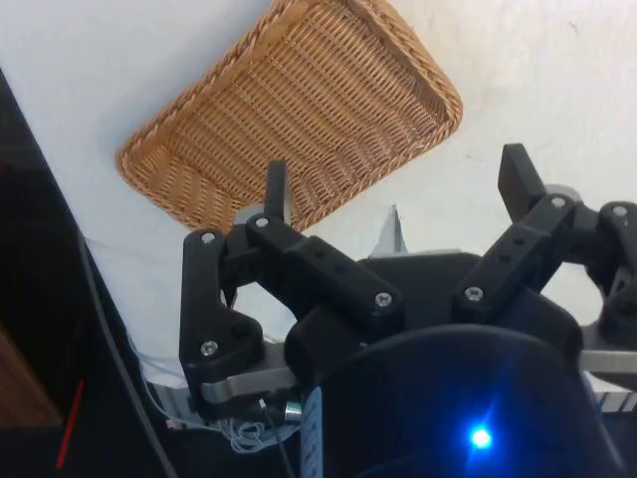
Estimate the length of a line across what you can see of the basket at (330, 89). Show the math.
Real span ≈ 29.4 cm
Edge pixels: (169, 212), (411, 31)
Span in the image = sqrt((411 - 169)^2 + (212 - 31)^2) = 302 px
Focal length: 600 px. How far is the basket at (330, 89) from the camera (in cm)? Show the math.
Depth = focal length * real span / span in the image = 600 * 29.4 / 302 = 58.4 cm
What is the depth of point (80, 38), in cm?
55.7
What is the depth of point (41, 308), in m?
1.588
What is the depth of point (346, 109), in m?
0.592
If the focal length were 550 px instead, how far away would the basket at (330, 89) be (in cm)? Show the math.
Depth = focal length * real span / span in the image = 550 * 29.4 / 302 = 53.5 cm
